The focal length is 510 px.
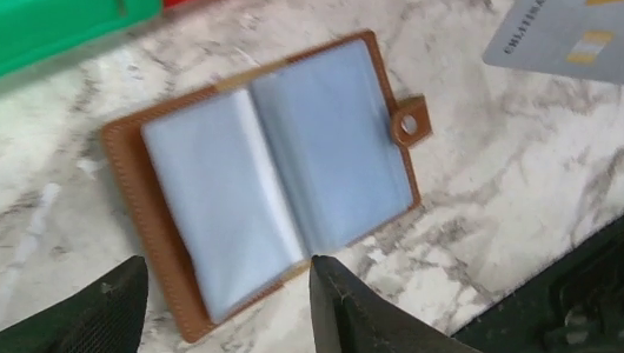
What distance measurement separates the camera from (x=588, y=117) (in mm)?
400

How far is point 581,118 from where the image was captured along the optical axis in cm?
39.5

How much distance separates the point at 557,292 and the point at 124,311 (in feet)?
1.151

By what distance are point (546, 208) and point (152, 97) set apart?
288 millimetres

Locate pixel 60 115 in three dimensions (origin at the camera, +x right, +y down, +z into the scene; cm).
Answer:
(-10.3, -2.5, 19.9)

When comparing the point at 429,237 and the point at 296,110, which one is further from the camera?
the point at 429,237

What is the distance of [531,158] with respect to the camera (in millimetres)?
366

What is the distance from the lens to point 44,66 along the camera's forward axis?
0.641 ft

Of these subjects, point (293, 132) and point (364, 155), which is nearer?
point (293, 132)

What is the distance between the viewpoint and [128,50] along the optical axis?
8.43 inches

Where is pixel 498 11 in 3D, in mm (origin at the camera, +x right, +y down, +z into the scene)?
(116, -104, 341)

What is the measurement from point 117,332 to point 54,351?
1.16 inches

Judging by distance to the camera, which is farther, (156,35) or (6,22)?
(156,35)

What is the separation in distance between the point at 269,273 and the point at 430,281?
0.121 m

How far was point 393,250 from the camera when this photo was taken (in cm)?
30.1

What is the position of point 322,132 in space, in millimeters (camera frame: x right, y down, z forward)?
(4, -21, 255)

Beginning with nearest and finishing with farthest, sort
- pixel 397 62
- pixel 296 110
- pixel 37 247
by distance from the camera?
pixel 37 247
pixel 296 110
pixel 397 62

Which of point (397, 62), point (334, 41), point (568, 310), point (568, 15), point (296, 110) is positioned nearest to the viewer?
point (568, 15)

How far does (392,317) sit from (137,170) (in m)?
0.141

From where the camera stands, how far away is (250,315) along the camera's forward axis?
25.1cm

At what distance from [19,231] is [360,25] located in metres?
0.198

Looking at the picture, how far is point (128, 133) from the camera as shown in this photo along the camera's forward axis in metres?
0.202

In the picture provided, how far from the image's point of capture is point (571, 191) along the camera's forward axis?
393mm
